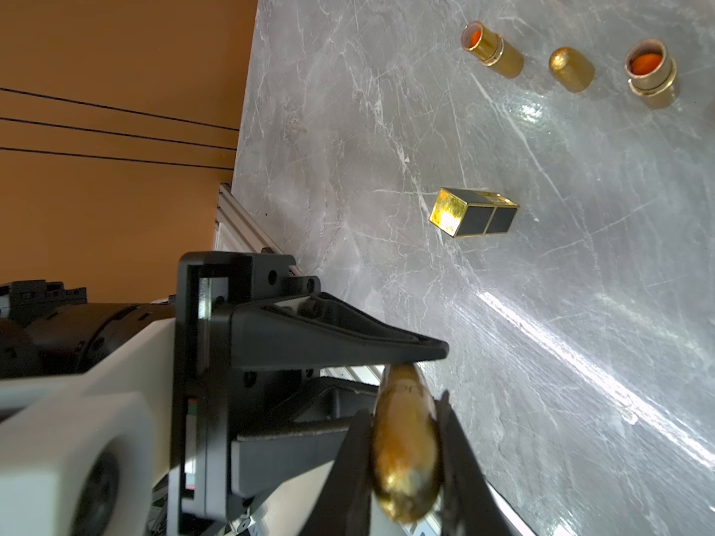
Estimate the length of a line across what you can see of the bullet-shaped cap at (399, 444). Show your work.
Actual size ≈ 1.6 cm
Edges: (372, 444), (439, 444)
Size in the image = 439 - 372 = 67 px
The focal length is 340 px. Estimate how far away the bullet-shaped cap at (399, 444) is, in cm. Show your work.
Depth = focal length * actual size / size in the image = 340 * 1.6 / 67 = 8.1 cm
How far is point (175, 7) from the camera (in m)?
0.501
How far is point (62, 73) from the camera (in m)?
0.456
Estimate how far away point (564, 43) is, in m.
0.231
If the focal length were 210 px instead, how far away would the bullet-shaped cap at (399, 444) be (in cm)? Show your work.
Depth = focal length * actual size / size in the image = 210 * 1.6 / 67 = 5.0 cm
